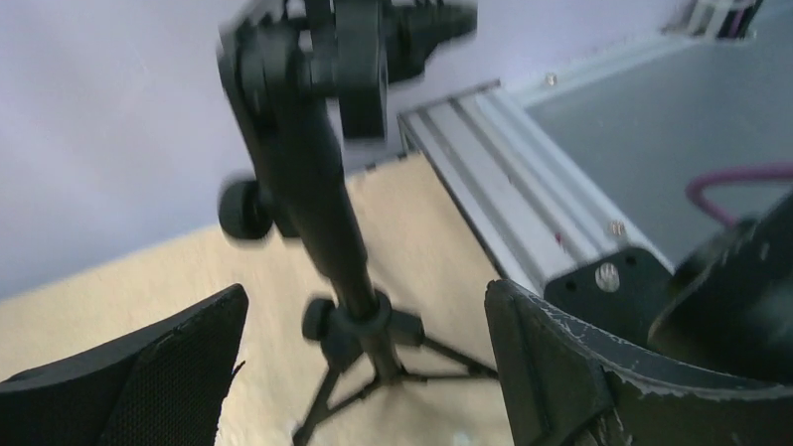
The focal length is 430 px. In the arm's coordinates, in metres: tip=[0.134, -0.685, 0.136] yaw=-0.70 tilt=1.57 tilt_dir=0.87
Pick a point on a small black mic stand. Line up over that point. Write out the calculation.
Small black mic stand: at (338, 217)
Spot straight below the gripper: (372, 291)
Error right in the image ≈ -0.002 m
Error up in the image ≈ 0.002 m
Image right, in the arm's axes = (cos(yaw), sin(yaw)) = (cos(-0.70), sin(-0.70)) = (0.765, -0.644)
Image up, in the arm's axes = (-sin(yaw), cos(yaw)) = (0.644, 0.765)
Move = error right × image right + error up × image up = -0.002 × (0.765, -0.644) + 0.002 × (0.644, 0.765) = (0.000, 0.003) m
Goal = tip + move = (0.134, -0.685) + (0.000, 0.003) = (0.134, -0.682) m
Distance to move = √(0.000² + 0.003²) = 0.003 m
Lined up to begin with (within 0.02 m)? 0.003 < 0.02, so yes
